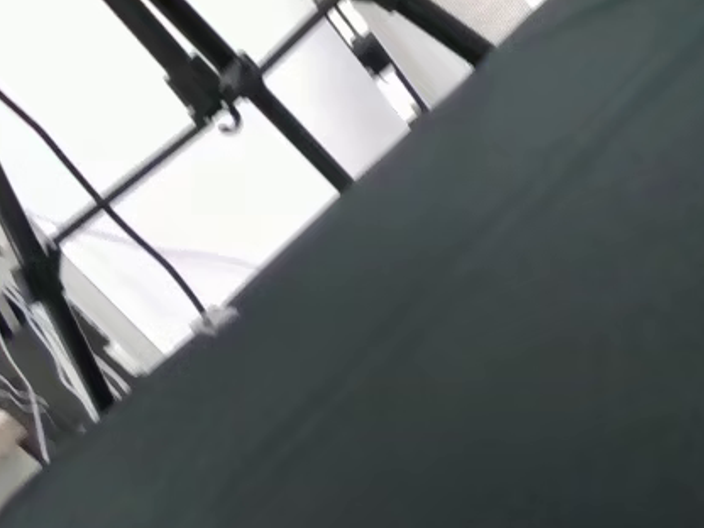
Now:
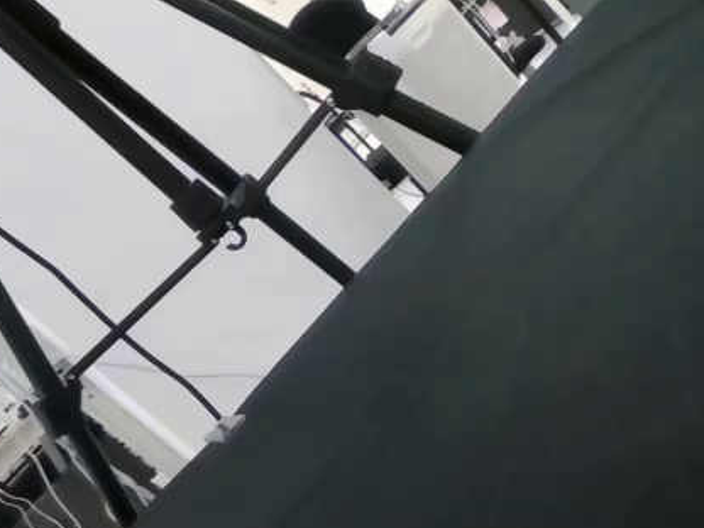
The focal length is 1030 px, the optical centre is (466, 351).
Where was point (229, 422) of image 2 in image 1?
[215, 313]
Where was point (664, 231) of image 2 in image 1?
[688, 191]
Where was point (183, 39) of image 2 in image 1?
out of view
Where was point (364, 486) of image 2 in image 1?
[366, 405]
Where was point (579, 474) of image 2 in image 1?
[593, 427]
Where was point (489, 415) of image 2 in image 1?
[499, 353]
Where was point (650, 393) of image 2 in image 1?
[669, 357]
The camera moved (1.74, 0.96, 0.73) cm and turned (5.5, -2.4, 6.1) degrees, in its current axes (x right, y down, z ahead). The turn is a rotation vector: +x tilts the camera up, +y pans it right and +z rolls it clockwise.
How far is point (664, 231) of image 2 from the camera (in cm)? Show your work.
Same point in image 1: (688, 191)
Lens distortion: small
Without the rotation = (688, 191) rotated by (-5.5, 2.4, -6.1) degrees = (718, 265)
Disparity in x = 718 - 664 = 54 px
Pixels from centre = 718 - 466 = 252 px
Depth = (focal length × move right - pixels from centre × move ahead) / disparity = (1030 × 1.74 - 252 × 0.73) / 54 = (1792.2 - 183.96) / 54 = 1608.24 / 54 = 29.8 cm
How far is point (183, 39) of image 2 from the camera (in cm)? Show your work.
Same point in image 1: out of view, so can't triangulate
Depth ≈ 267.7 cm
